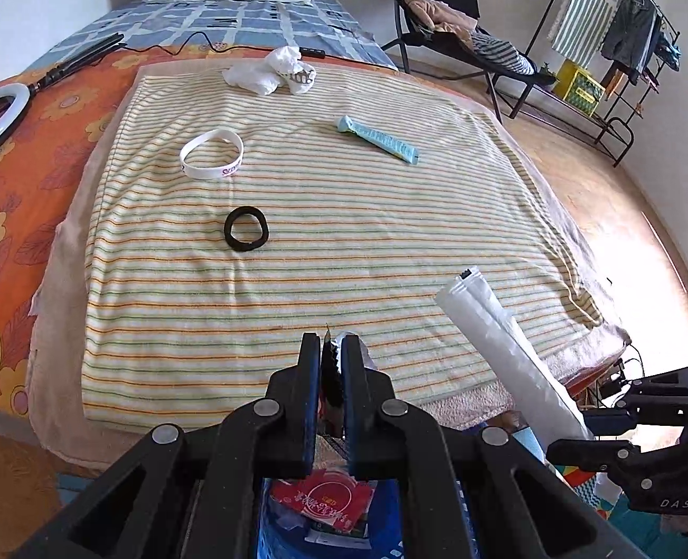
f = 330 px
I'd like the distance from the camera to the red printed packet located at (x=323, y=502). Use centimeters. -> 33.9 cm
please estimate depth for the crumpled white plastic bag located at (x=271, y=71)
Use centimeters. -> 33.8 cm
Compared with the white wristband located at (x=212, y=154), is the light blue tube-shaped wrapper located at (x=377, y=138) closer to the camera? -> No
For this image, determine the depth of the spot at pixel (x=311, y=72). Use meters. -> 0.342 m
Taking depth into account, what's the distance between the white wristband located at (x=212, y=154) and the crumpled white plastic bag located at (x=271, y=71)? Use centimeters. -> 15.7 cm
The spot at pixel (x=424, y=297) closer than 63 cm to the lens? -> Yes
